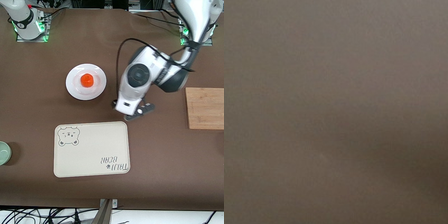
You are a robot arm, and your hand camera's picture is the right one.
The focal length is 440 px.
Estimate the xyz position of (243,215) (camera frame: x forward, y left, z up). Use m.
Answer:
(0.358, 0.072, -0.083)

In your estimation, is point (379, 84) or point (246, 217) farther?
point (246, 217)

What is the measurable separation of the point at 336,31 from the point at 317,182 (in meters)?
0.11

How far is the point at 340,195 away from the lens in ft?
1.11

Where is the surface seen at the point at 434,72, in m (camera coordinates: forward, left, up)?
(0.311, -0.070, 0.029)

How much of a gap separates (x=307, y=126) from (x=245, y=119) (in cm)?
4.6

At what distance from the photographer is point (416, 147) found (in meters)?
0.32

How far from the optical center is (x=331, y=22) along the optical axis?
322 mm

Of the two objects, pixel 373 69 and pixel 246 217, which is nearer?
pixel 373 69

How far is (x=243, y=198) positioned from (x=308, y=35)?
137 millimetres

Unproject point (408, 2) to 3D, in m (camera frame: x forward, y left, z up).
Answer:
(0.309, -0.051, 0.076)

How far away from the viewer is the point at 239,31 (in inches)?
13.27

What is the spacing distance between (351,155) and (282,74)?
0.252 feet

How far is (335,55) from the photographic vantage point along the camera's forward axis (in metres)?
0.33

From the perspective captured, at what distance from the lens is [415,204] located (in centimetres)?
32.7

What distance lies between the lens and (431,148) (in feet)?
1.05

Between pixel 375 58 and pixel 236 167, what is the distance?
136mm

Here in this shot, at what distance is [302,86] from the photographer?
1.093 ft

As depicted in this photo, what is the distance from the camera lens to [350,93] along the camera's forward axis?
32.6cm

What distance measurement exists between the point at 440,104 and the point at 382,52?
0.06 m
